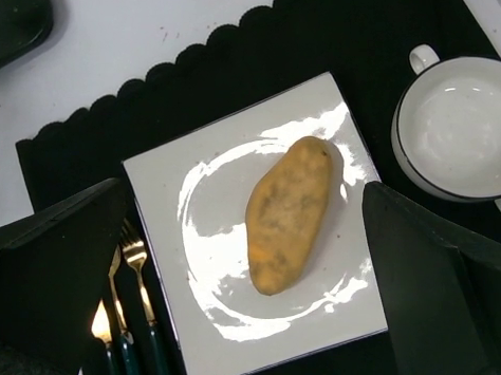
- measured depth of the white plate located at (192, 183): 38.1 cm.
- the white plate side relative to gripper (left/right): Left.
- forward fingertip travel left to the white two-handled bowl located at (475, 122): 14.0 cm.
- the white two-handled bowl located at (475, 122) sideways correction: 17.7 cm right.
